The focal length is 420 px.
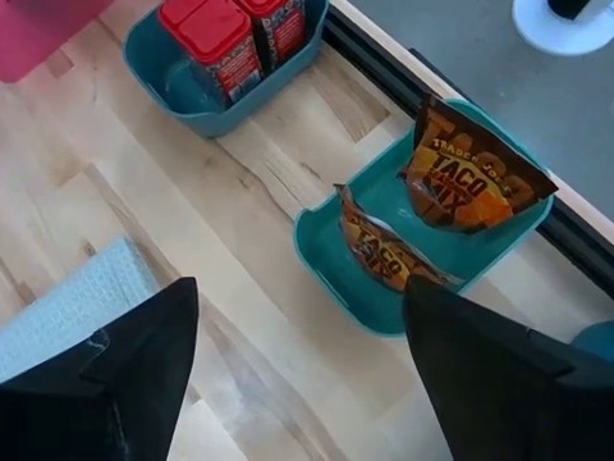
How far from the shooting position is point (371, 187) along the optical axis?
334mm

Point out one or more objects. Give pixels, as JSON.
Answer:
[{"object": "teal tray", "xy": [325, 261]}]

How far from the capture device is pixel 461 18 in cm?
133.4

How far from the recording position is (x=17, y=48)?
359 millimetres

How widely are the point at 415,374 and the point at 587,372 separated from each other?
259mm

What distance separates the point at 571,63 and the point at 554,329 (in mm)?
1270

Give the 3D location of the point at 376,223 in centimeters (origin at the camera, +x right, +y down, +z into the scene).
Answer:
(3.3, -0.3, 20.7)

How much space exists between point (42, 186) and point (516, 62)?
4.439 feet

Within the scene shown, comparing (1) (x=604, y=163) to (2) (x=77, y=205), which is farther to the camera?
(1) (x=604, y=163)

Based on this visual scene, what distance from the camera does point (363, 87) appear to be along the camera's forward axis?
0.360m

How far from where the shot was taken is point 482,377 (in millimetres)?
77

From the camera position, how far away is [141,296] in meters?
0.297

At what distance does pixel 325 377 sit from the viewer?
0.311m

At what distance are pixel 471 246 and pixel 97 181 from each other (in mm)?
313

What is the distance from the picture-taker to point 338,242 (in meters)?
0.330

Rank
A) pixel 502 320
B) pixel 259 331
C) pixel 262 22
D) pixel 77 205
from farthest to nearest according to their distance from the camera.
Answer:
pixel 77 205 > pixel 259 331 > pixel 262 22 > pixel 502 320

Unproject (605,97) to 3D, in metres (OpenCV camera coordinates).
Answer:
(0.846, -0.377, 1.252)

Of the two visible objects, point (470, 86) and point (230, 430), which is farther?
point (470, 86)
